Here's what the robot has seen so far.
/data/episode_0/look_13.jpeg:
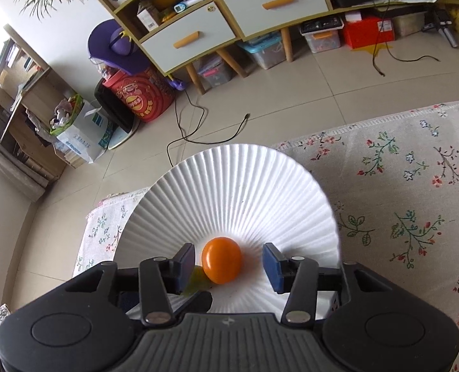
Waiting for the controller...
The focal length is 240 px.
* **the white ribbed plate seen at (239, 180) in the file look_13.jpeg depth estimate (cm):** 21
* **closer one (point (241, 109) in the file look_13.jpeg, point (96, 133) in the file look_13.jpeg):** point (241, 109) in the file look_13.jpeg
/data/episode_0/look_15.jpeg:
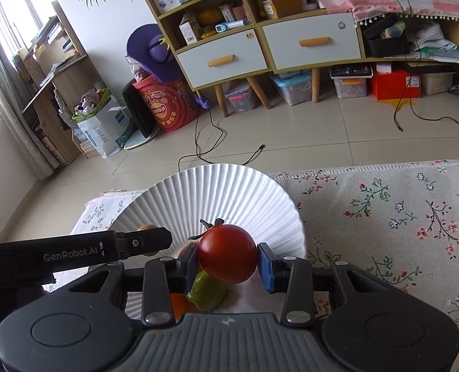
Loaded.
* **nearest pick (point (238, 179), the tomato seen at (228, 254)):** tomato seen at (228, 254)
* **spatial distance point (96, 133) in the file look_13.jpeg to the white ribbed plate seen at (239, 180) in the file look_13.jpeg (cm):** 139
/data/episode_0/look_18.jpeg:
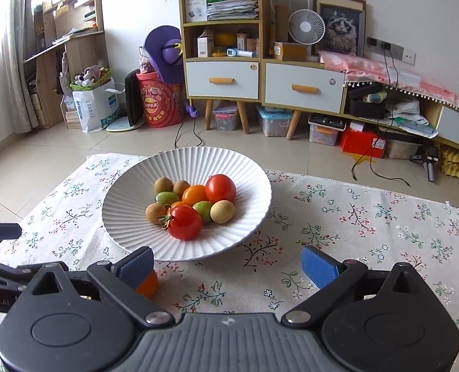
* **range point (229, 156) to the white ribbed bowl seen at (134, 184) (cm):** 14
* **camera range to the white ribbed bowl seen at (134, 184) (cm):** 31
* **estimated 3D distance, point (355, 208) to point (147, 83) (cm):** 124
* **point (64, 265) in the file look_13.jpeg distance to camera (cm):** 95
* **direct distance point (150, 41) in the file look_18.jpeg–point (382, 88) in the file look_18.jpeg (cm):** 114
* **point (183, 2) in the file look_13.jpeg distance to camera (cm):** 72
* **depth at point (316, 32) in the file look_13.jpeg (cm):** 76
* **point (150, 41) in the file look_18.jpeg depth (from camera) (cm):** 101
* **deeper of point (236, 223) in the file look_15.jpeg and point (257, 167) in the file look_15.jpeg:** point (257, 167) in the file look_15.jpeg
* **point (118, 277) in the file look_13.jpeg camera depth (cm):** 8
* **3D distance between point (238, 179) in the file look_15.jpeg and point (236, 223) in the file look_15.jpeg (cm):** 4
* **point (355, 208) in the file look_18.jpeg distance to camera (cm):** 30
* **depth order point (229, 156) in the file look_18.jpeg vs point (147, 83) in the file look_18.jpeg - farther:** point (147, 83) in the file look_18.jpeg
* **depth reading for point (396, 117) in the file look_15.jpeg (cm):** 71
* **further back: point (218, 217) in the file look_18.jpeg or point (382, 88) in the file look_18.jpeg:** point (382, 88) in the file look_18.jpeg
